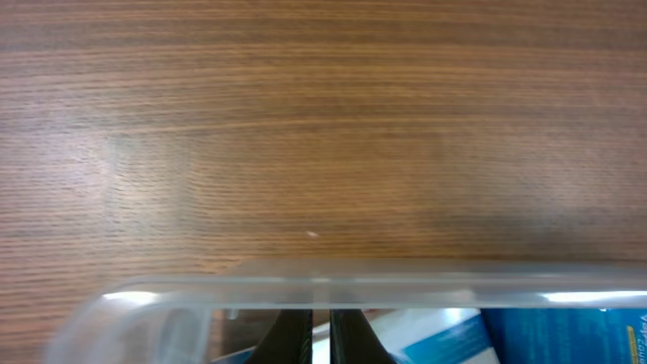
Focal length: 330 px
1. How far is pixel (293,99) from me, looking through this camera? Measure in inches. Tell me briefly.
In this image, the depth of pixel (293,99) is roughly 6.9 in.
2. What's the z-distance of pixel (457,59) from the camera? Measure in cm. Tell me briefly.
The z-distance from the camera to pixel (457,59) is 18.6 cm.
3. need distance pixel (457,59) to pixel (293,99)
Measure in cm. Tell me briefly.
Pixel (457,59) and pixel (293,99) sit about 9.6 cm from each other.
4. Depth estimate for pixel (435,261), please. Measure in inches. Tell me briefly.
Pixel (435,261) has a depth from the camera of 6.8 in.
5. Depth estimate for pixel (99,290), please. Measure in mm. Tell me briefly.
The distance between the lens and pixel (99,290) is 160 mm.
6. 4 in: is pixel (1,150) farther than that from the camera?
Yes
